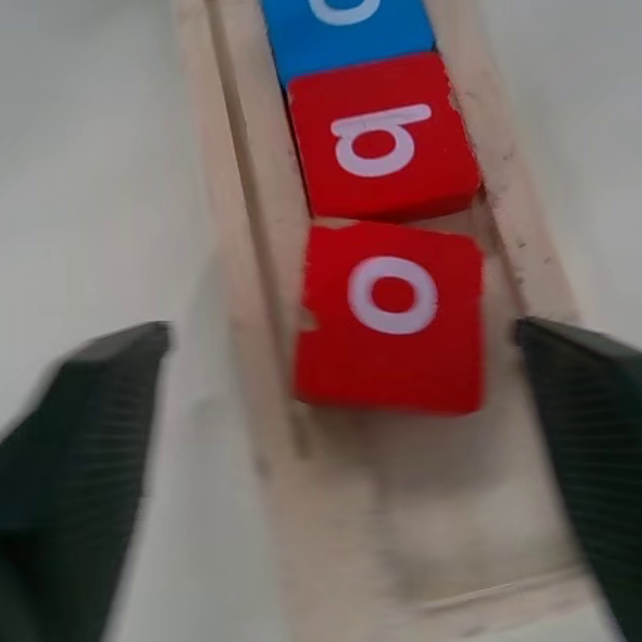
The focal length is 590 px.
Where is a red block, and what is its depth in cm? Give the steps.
Pixel: (391, 336)
Edge pixels: (386, 405), (402, 227)
Apparent size = sqrt((402 - 386)^2 + (405 - 227)^2) = 179 px
Physical size ≈ 3.0 cm
Distance from the camera = focal length * physical size / apparent size = 590 * 3.0 / 179 = 9.9 cm
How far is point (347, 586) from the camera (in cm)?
9.1
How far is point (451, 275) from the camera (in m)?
0.10
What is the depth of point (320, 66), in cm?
11.1
